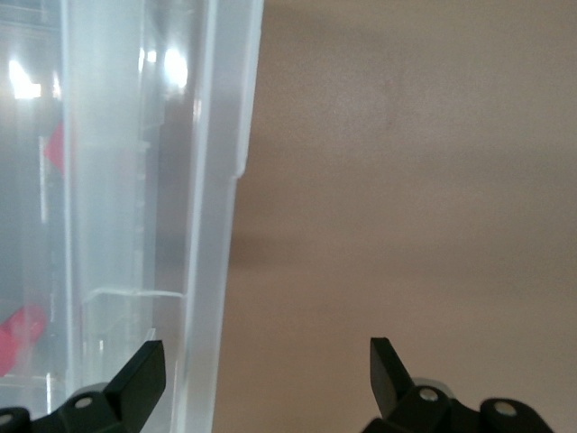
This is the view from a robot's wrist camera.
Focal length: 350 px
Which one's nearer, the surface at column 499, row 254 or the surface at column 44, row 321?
The surface at column 44, row 321

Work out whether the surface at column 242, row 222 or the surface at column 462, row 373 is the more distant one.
The surface at column 462, row 373

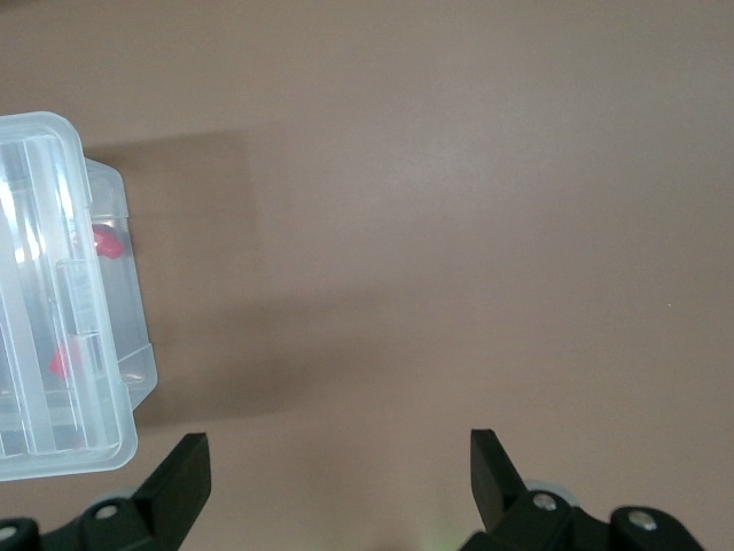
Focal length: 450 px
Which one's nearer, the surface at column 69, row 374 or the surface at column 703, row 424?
The surface at column 69, row 374

